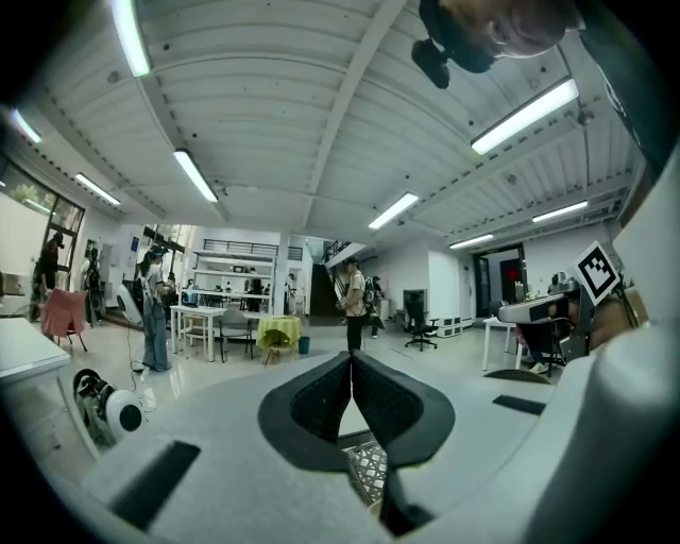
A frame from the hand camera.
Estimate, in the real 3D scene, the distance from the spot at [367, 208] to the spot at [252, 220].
2.6 m.

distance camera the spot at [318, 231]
3.9 m.

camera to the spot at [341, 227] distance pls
4.0 m.

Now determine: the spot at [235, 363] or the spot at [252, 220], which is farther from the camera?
The spot at [252, 220].

